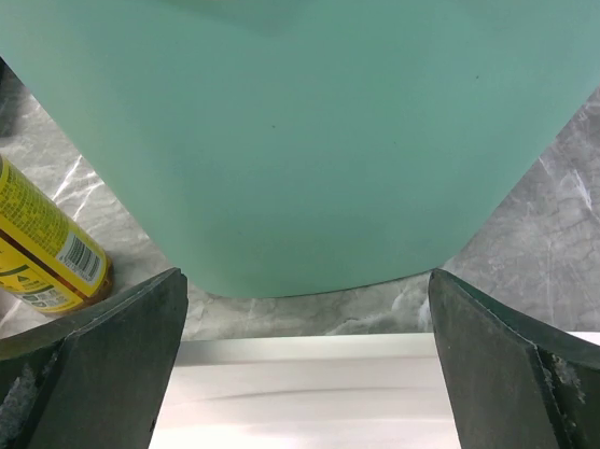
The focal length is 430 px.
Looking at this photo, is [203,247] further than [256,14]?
Yes

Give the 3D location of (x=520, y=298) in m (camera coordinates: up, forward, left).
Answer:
(-0.043, 0.235, -0.127)

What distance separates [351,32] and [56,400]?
0.298 ft

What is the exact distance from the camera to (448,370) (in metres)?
0.124

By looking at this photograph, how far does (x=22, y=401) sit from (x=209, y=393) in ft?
0.369

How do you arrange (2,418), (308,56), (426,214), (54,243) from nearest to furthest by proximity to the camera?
(2,418)
(308,56)
(426,214)
(54,243)

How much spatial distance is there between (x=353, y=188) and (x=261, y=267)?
0.070 metres

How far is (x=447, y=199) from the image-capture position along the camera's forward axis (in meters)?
0.161

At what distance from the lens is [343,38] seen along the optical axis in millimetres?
87

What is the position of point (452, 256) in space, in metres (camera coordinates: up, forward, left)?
(-0.019, 0.249, -0.092)

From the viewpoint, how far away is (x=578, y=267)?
0.799ft

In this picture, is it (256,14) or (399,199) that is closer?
(256,14)

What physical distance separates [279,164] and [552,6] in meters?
0.076

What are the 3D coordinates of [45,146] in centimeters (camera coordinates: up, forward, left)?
(5.3, 29.7, 17.4)

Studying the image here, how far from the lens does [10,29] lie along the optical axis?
91 mm

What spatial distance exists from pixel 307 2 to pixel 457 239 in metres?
0.160

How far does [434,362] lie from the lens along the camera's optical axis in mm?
149

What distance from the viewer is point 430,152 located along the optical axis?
129 millimetres

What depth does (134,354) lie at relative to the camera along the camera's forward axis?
111mm

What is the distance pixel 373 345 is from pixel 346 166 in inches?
2.47

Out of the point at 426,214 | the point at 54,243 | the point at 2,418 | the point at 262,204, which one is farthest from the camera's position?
the point at 54,243

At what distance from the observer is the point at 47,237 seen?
0.186 meters

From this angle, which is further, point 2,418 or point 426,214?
point 426,214
